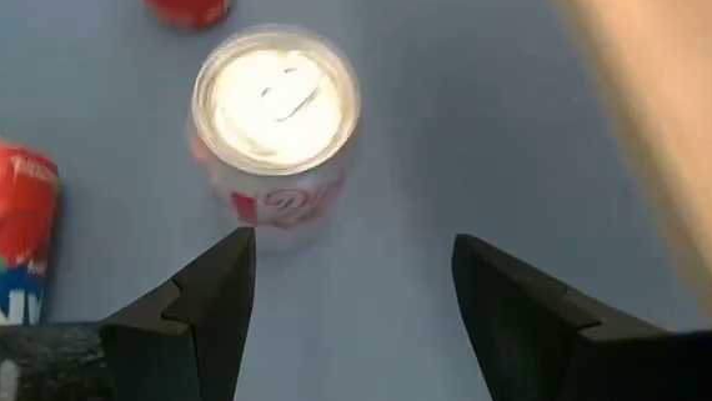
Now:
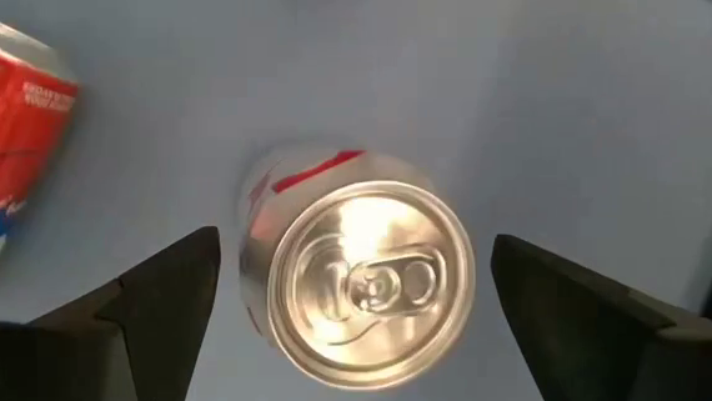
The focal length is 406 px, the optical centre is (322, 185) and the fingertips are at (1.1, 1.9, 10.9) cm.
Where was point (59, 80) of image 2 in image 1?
[36, 155]
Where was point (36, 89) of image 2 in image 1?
[21, 161]
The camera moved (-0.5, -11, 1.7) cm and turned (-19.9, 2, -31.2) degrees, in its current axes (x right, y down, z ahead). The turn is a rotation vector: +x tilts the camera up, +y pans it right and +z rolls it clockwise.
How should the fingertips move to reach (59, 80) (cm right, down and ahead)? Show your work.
Same point in image 1: (36, 155)
Lens distortion: small
Without the rotation = (36, 155) rotated by (19.9, -2, 31.2) degrees = (74, -179)
Parallax in y = -179 - 80 = -259 px
Pixels from centre = -179 - 185 = -364 px
Depth = (focal length * move down - pixels from centre * move ahead) / parallax = (406 * (-11) - (-364) * 1.7) / (-259) = (-4466 - (-618.8)) / (-259) = -3847.2 / (-259) = 14.9 cm
Right of the camera: about -9.8 cm
Down from the camera: about -3.9 cm
From the fingertips = (right, down, depth) - fingertips = (-9.8, -3.9, 14.9) - (1.1, 1.9, 10.9) = (-10.9, -5.8, 4.0) cm
If I closed now, would that point be between the fingertips? no
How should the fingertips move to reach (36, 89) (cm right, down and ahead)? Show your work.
Same point in image 1: (21, 161)
Lens distortion: small
Without the rotation = (21, 161) rotated by (19.9, -2, 31.2) degrees = (55, -182)
Parallax in y = -182 - 89 = -271 px
Pixels from centre = -182 - 185 = -367 px
Depth = (focal length * move down - pixels from centre * move ahead) / parallax = (406 * (-11) - (-367) * 1.7) / (-271) = (-4466 - (-623.9)) / (-271) = -3842.1 / (-271) = 14.2 cm
Right of the camera = (x - centre x) * depth / focal length = (36 - 322) * 14.2 / 406 = -10.0 cm
Down from the camera = (y - centre y) * depth / focal length = (89 - 185) * 14.2 / 406 = -3.4 cm
From the fingertips = (right, down, depth) - fingertips = (-10.0, -3.4, 14.2) - (1.1, 1.9, 10.9) = (-11.1, -5.3, 3.3) cm
If I closed now, would that point be between the fingertips? no
